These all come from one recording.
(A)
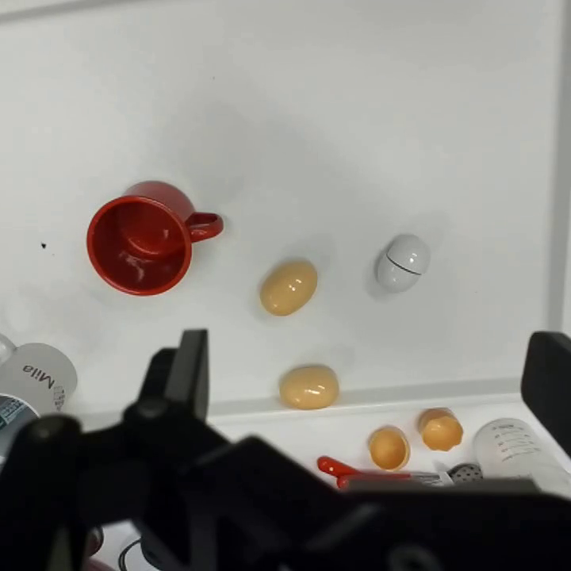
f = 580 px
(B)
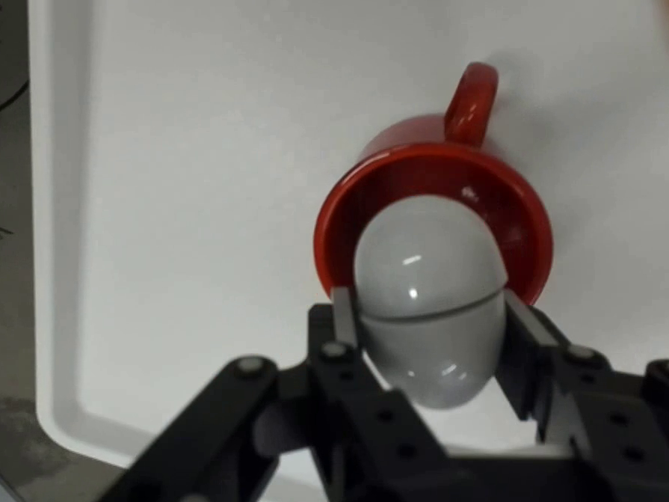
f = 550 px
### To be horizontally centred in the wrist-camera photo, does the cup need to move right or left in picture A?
Right.

